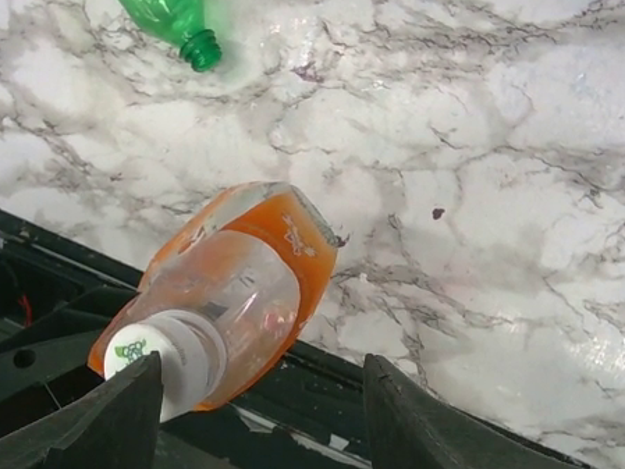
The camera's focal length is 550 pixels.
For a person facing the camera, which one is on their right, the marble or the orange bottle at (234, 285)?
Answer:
The orange bottle.
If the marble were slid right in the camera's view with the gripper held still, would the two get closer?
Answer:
No.
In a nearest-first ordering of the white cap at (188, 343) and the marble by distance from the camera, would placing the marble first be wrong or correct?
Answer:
Wrong.
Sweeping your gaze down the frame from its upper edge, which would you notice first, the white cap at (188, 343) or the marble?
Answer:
The marble.
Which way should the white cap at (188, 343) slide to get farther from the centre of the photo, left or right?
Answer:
Left.
